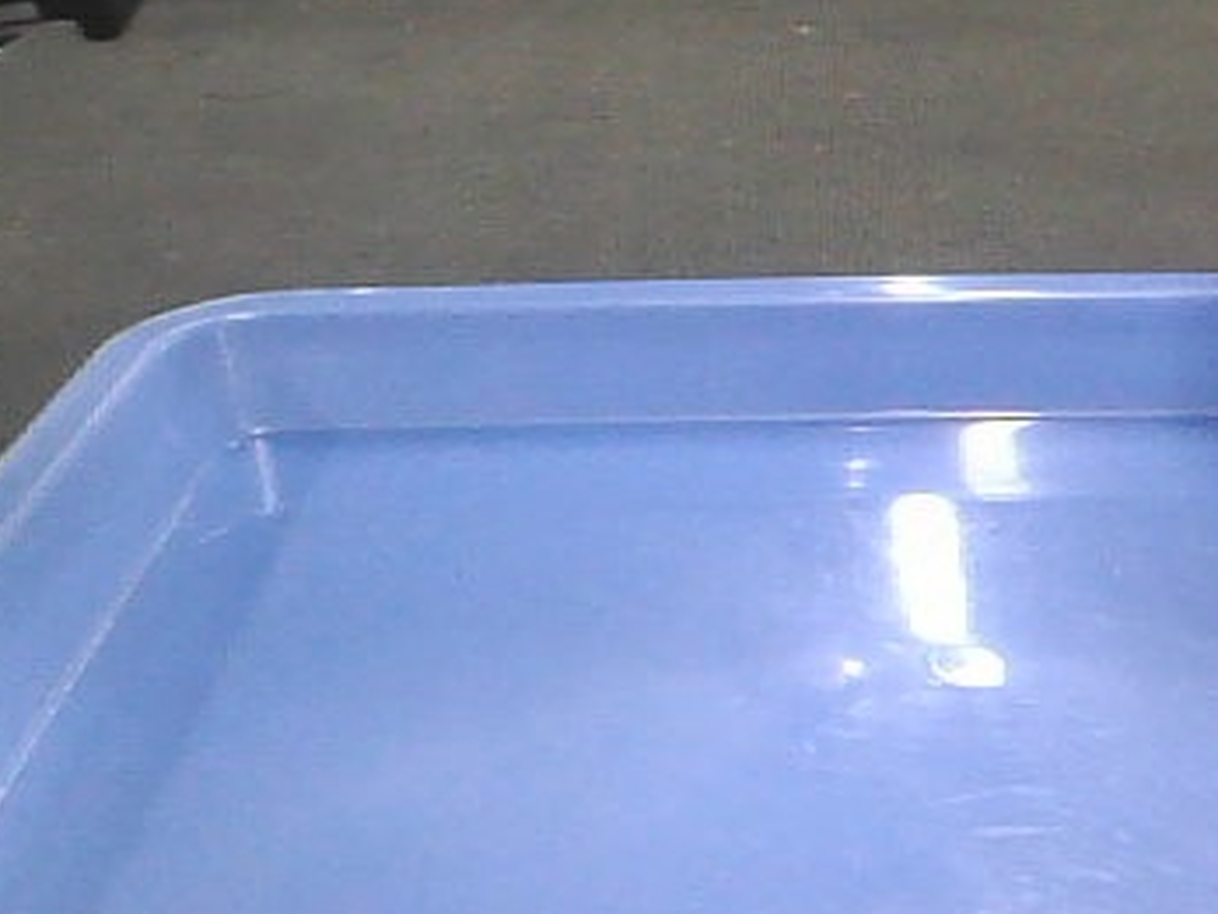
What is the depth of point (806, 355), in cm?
42.9
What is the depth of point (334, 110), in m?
0.730
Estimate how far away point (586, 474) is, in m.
0.409
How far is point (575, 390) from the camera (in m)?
0.430
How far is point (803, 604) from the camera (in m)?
0.353
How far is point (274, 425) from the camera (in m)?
0.427
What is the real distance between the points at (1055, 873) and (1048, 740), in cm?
3.5
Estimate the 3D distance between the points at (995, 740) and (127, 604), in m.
0.179
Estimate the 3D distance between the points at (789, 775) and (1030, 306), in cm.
16.6
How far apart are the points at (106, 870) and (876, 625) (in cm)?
14.8
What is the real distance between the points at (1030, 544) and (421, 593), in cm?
13.0
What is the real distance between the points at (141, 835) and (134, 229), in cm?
35.1
